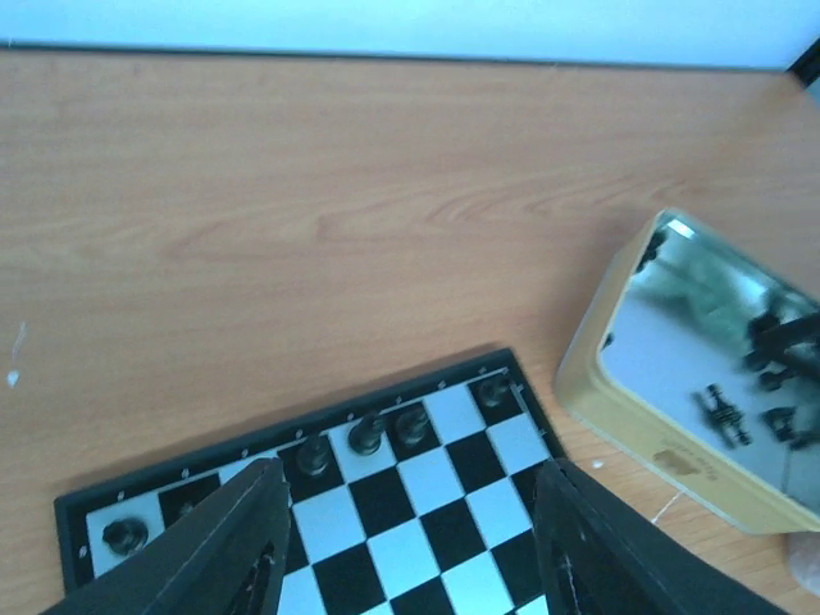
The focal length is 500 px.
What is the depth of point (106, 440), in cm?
28.2
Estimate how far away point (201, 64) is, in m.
0.44
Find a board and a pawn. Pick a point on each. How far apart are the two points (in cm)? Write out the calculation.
Board: pixel (419, 528), depth ~ 28.1 cm
Pawn: pixel (365, 436), depth ~ 28.7 cm
Gap across the image ~ 5.9 cm
Depth gap = 28.7 - 28.1 = 0.6 cm
Straight-line distance = sqrt(gap across the image**2 + depth gap**2) = sqrt(5.9**2 + 0.6**2) = 5.9 cm
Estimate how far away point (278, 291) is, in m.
0.35
